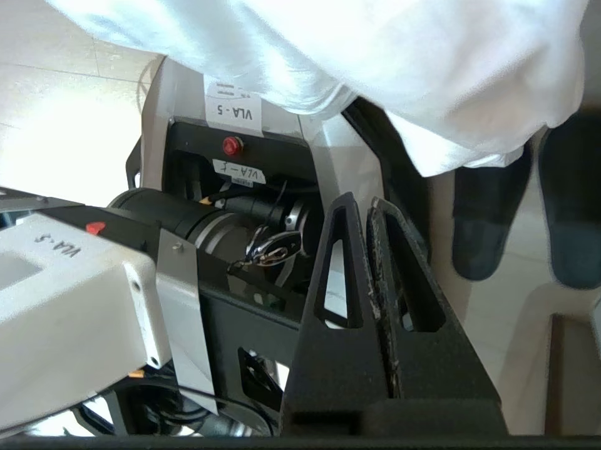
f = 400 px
Prompt: Between the spot at x=89, y=274 and the spot at x=575, y=315, which is further from where the shot was taken?
Response: The spot at x=575, y=315 is more distant.

Prompt: distance from camera to the spot at x=146, y=235?
Response: The depth is 40.9 centimetres.

Prompt: What's the camera depth reading for the spot at x=49, y=23?
Response: About 109.2 centimetres.

Prompt: Compute the depth of the spot at x=560, y=243 in camera coordinates.
Response: Depth: 63.9 centimetres.

Prompt: What distance separates the spot at x=529, y=177 from the camera?
Response: 62.7 centimetres, roughly.

Prompt: distance camera the spot at x=281, y=317
Response: I'd say 29.6 centimetres.

Prompt: In the actual world, the spot at x=560, y=243 is how far from the spot at x=49, y=23?
Response: Approximately 128.9 centimetres.

